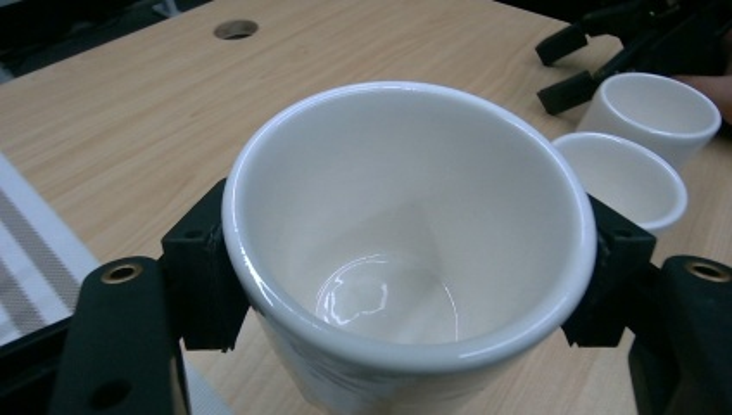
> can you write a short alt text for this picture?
a black gripper holds a white cup above a wooden table, with two more white cups nearby.
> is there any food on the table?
no, none in view
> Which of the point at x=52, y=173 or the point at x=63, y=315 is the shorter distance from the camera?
The point at x=63, y=315.
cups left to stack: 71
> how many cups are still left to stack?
71 cups
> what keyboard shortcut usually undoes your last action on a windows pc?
ctrl + z
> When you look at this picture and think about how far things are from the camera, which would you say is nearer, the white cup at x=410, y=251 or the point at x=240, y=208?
The point at x=240, y=208.
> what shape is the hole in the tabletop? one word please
round
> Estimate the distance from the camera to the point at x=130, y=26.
192.7 cm.
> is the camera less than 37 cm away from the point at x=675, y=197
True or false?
True.
